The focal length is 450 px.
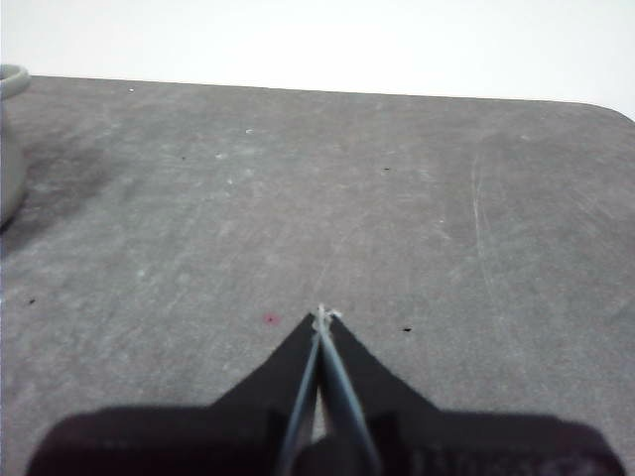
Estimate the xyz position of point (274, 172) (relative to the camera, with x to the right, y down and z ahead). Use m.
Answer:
(-0.054, -0.068, 0.468)

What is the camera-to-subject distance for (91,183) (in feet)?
1.41

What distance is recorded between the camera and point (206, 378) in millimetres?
251

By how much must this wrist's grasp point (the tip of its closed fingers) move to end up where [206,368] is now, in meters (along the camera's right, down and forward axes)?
(-0.068, 0.050, 0.123)

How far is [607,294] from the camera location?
1.066ft

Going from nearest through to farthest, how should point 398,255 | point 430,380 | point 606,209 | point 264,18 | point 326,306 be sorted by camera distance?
point 430,380 → point 326,306 → point 398,255 → point 606,209 → point 264,18

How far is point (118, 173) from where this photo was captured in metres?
0.45

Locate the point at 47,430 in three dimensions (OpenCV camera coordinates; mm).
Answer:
(-137, 96, 220)

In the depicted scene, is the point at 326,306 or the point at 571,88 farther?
the point at 571,88

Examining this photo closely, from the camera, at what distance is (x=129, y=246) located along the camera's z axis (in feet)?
1.14

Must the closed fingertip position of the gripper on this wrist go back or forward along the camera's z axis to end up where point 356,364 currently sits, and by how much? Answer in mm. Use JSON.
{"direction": "back", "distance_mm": 37}

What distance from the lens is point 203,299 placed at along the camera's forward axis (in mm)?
303

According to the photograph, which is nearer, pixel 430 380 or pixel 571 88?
pixel 430 380

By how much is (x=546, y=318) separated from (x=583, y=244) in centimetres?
11.3

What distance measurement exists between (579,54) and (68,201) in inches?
27.43

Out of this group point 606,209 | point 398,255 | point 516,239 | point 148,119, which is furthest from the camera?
point 148,119

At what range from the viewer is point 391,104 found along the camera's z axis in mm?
672

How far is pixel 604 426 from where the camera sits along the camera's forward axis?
0.776 ft

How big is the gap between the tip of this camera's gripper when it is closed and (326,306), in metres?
0.17

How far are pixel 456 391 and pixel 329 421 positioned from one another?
164 millimetres

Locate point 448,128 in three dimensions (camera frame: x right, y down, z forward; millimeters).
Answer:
(164, -144, 594)

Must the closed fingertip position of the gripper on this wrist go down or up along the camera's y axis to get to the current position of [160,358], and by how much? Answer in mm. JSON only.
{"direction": "down", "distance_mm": 45}

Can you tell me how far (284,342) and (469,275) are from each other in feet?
0.85

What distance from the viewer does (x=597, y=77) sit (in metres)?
0.68

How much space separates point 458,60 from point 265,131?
32.9 cm

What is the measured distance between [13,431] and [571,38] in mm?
768

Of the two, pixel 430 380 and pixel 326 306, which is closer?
pixel 430 380
